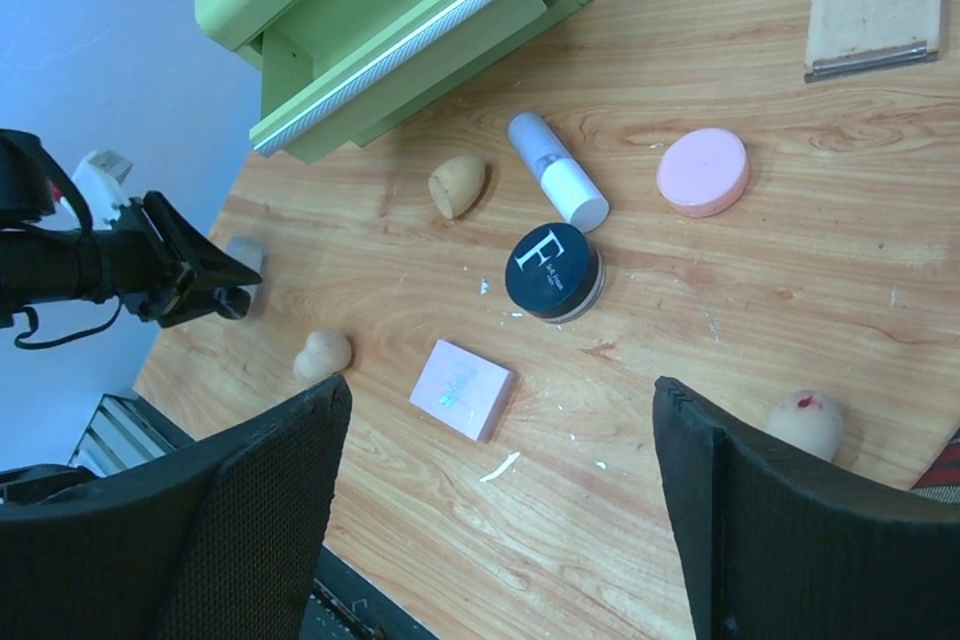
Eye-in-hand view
**Which way, right or left, would I slide the gripper in a photo edit to move it toward the pink round disc?
Options: left | right**
right

**If a marble started at the pink round disc and rolled straight toward the right edge of the photo, would it cross the photo's centre line?
Options: yes | no**
no

